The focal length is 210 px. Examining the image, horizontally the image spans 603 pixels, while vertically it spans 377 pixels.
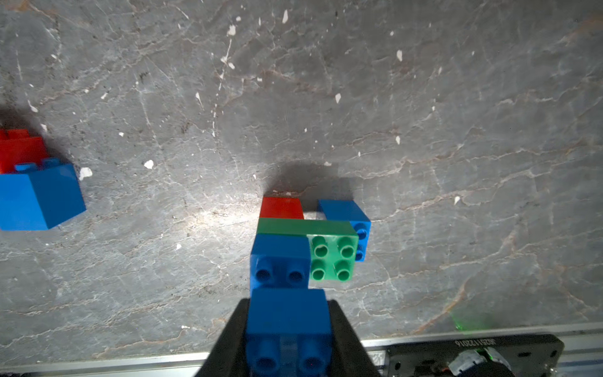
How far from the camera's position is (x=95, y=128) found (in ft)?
0.524

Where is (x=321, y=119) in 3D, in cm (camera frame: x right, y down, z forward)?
(2.4, -5.1, 16.4)

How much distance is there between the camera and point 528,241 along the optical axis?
206 millimetres

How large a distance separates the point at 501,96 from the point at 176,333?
0.359 meters

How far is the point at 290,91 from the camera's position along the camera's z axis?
6.21 inches

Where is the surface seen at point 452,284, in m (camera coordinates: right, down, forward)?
(0.168, 0.092, 0.218)

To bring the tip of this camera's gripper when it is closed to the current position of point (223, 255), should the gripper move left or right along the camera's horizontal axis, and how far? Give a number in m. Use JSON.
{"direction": "left", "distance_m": 0.063}

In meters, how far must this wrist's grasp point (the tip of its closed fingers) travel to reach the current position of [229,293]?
0.139

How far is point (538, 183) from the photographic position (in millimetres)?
188

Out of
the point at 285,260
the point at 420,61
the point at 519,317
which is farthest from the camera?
the point at 519,317

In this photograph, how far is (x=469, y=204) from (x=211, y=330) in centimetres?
28.0

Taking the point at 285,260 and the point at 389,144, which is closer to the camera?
the point at 285,260

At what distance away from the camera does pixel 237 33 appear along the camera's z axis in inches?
5.71

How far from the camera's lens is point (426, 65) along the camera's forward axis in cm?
15.6

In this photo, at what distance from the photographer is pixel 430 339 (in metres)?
0.245

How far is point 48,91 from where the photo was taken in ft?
0.495

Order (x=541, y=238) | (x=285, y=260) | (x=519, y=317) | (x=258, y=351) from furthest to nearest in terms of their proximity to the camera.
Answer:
(x=519, y=317) → (x=541, y=238) → (x=285, y=260) → (x=258, y=351)

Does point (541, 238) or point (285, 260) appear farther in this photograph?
point (541, 238)

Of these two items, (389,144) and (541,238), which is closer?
(389,144)

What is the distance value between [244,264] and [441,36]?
0.763 feet

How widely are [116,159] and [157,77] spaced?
0.228 ft

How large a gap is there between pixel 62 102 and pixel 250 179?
0.471 ft

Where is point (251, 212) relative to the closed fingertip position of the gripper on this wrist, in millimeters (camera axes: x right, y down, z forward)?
(-35, -31, 90)

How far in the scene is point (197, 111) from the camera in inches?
6.27

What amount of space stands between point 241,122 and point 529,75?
22.3 centimetres

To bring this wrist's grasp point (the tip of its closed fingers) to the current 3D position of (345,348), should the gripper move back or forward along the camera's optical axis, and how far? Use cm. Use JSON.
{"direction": "back", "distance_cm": 2.7}

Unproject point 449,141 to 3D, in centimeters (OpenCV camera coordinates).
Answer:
(13.1, -3.6, 17.4)
